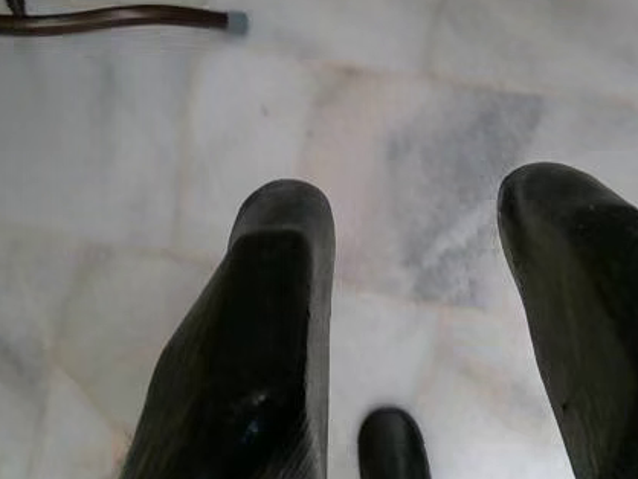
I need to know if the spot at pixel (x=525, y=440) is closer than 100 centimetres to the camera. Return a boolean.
true
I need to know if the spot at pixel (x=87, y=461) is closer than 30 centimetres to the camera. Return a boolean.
false
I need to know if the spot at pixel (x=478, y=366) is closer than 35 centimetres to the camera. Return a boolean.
false
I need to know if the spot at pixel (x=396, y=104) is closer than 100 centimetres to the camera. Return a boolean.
true
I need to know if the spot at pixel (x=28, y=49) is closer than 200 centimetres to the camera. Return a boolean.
true
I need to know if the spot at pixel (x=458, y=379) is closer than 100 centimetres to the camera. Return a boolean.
true
